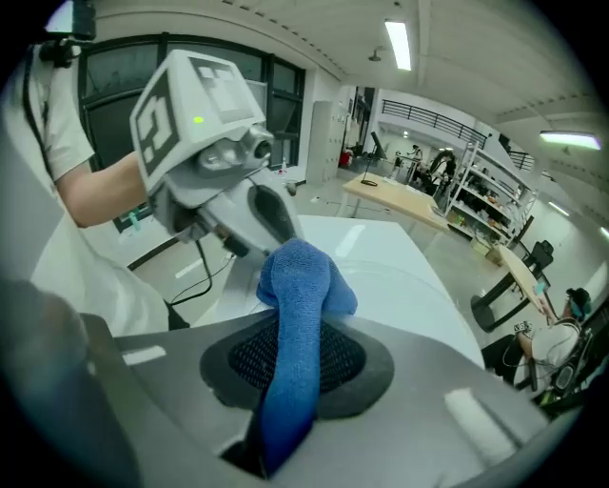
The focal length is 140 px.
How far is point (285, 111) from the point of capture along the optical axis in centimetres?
221.7

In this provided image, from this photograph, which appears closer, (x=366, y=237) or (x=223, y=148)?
(x=223, y=148)

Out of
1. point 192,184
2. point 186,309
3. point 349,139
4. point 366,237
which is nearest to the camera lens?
point 192,184

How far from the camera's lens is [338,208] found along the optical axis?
241.9cm

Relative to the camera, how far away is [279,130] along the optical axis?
240.0cm

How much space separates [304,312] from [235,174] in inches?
4.43

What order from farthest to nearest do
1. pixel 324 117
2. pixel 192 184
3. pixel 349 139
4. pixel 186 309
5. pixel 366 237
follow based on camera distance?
1. pixel 349 139
2. pixel 324 117
3. pixel 186 309
4. pixel 366 237
5. pixel 192 184

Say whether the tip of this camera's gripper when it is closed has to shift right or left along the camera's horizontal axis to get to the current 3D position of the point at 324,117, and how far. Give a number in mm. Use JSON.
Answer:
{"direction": "right", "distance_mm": 416}

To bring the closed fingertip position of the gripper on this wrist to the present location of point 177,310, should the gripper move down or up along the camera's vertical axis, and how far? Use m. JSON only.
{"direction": "down", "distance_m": 0.589}

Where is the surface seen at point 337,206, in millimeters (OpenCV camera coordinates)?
(604, -574, 2466)

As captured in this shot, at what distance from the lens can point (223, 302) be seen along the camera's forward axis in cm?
12.5

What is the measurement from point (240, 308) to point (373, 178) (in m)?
1.858

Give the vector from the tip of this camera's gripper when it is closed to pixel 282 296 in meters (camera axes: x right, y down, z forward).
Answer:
(-0.006, -0.017, -0.022)

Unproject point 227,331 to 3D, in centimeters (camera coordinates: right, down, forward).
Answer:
(-3.9, 4.8, 6.1)

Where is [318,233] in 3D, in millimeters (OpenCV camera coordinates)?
(24, -7, 224)

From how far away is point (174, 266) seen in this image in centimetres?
124.6

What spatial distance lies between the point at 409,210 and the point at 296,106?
2976mm

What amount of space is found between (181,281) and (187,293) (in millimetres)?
170

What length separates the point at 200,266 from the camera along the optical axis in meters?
1.302

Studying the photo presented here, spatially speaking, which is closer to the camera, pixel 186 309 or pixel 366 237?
pixel 366 237

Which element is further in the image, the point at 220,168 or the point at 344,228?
the point at 344,228

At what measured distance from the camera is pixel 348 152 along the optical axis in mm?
3618

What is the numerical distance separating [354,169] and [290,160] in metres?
2.164

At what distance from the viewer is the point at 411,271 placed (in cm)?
17.4

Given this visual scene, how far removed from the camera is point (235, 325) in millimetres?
68

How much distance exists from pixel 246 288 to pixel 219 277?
4.539 ft

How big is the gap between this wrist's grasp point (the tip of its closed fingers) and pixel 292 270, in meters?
0.034
